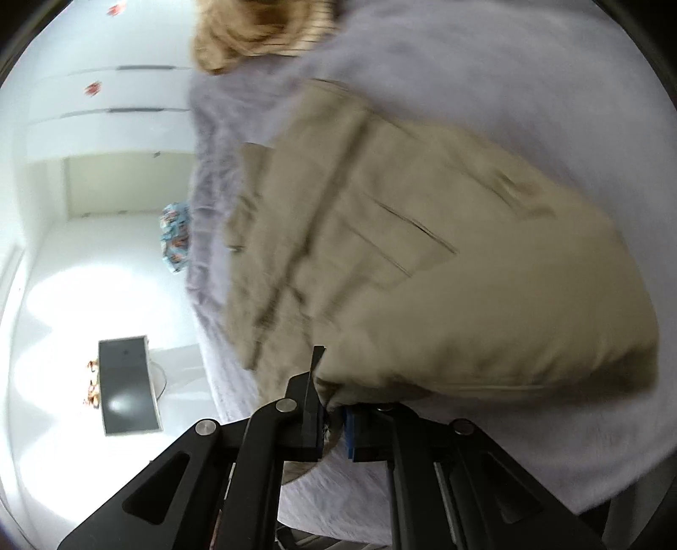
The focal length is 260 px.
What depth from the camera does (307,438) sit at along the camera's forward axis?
0.220 feet

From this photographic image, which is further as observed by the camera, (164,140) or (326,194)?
(164,140)

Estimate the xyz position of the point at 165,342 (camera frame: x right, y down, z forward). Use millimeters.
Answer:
(-1255, 402, 1654)

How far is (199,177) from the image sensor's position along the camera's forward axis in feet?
2.496

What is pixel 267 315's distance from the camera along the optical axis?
421 mm

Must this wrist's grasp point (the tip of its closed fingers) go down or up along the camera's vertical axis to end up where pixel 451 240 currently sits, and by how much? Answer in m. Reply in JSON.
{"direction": "up", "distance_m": 0.070}

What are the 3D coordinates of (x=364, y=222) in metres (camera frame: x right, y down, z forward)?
(0.031, -0.063, 0.237)

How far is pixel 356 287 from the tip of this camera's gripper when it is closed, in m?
0.118

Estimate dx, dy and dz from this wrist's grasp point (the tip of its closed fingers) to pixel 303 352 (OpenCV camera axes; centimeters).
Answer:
(-3.6, 4.0, 18.2)

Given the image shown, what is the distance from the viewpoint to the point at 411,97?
0.671 ft

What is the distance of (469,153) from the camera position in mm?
147

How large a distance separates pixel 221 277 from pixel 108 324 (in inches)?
62.65

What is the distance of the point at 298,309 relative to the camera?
33.9 centimetres

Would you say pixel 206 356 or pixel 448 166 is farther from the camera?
pixel 206 356

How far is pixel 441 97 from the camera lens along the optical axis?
0.179 meters

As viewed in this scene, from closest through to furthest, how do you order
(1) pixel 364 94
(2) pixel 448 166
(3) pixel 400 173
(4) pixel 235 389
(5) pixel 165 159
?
(2) pixel 448 166, (3) pixel 400 173, (1) pixel 364 94, (4) pixel 235 389, (5) pixel 165 159

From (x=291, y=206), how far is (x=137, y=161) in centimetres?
266.1

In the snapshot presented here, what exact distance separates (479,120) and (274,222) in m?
0.289

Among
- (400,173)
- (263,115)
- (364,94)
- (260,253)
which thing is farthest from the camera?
(263,115)

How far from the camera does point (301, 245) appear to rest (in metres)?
0.319

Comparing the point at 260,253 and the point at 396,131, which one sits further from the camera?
the point at 260,253

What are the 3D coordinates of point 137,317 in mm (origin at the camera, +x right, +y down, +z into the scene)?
(-1548, 222, 1647)

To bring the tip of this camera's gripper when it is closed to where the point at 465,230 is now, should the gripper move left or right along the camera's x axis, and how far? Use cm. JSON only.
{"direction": "right", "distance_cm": 8.9}

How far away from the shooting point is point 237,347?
1.748 feet

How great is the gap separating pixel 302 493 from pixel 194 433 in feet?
1.744

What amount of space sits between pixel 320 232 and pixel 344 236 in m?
0.046

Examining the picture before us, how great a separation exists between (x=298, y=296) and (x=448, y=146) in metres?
0.255
